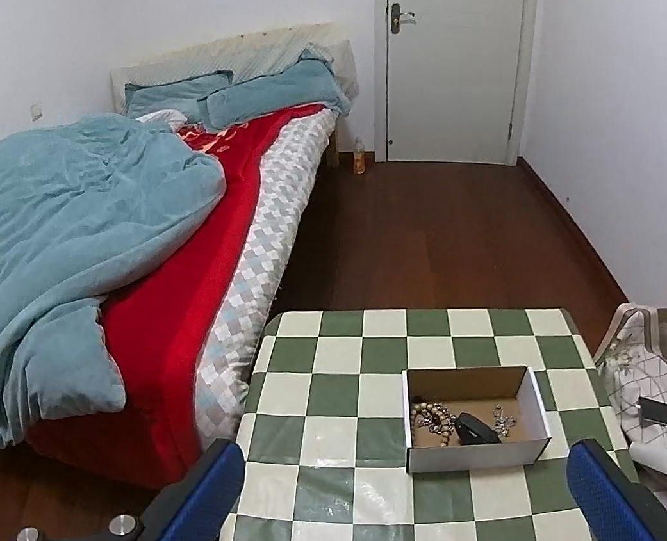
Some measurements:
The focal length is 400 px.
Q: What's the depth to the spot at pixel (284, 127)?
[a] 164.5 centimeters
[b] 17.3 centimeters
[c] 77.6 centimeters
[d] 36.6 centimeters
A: a
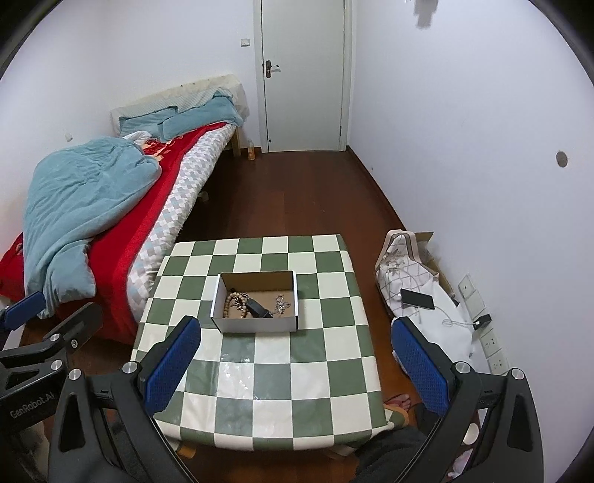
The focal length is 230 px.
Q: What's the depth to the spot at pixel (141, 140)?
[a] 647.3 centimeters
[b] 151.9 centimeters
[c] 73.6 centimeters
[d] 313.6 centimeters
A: b
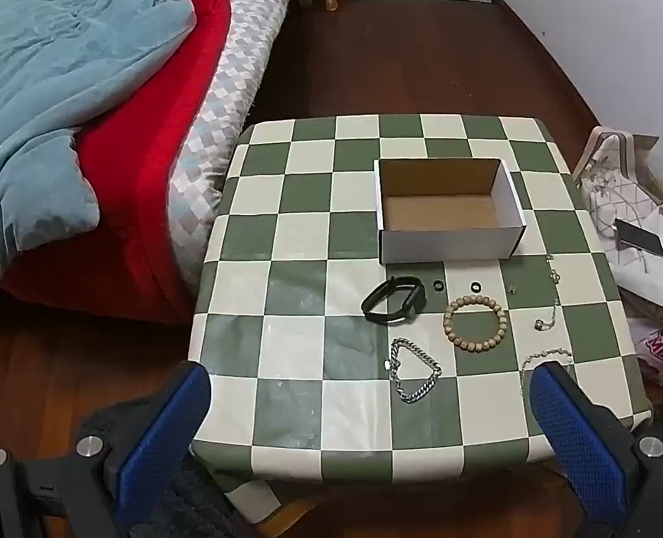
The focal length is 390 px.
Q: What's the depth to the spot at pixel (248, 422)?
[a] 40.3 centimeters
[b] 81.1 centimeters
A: a
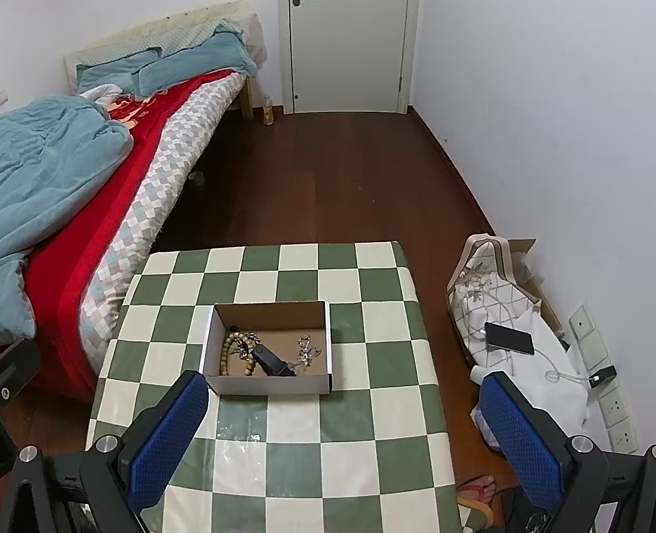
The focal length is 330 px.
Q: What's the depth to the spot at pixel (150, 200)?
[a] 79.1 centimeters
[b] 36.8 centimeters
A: a
